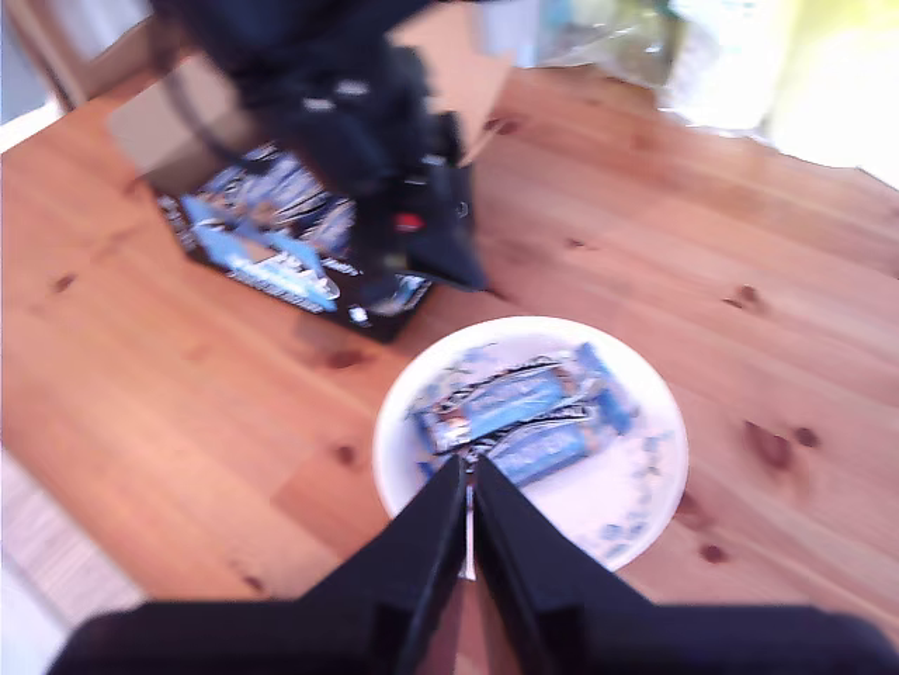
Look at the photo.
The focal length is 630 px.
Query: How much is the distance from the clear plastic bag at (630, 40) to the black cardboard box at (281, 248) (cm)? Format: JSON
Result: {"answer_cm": 43.3}
